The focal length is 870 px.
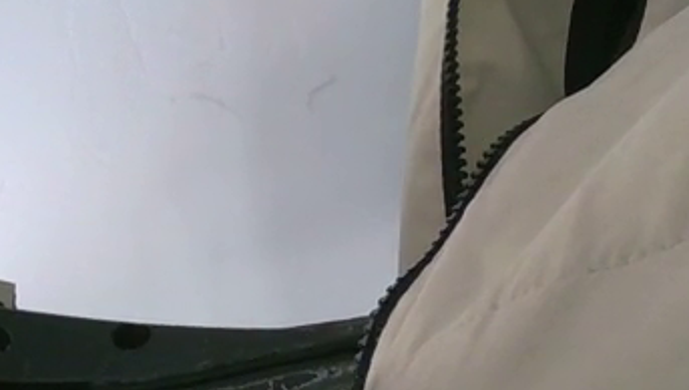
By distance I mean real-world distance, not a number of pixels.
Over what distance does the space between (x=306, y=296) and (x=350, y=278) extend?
0.048 metres

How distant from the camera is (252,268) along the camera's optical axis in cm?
85.5

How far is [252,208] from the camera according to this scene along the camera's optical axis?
0.836 meters

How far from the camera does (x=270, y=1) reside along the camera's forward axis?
775 millimetres

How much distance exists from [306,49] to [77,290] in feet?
1.058

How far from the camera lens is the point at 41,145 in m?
0.802

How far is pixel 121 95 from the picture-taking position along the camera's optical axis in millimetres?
793

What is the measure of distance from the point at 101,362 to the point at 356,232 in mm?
639

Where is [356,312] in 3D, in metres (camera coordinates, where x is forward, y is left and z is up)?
(0.877, -0.013, -0.121)

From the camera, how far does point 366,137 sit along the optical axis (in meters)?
0.820

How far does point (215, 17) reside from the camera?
0.776 meters

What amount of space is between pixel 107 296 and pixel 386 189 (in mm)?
294

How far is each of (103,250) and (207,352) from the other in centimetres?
65.3

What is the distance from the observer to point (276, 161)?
2.699 ft

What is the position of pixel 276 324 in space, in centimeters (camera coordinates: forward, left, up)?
(87.7, 6.9, -13.3)

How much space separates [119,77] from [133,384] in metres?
0.610

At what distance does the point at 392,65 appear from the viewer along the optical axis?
799 mm

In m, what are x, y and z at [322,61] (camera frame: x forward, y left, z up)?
(0.794, 0.019, 0.117)
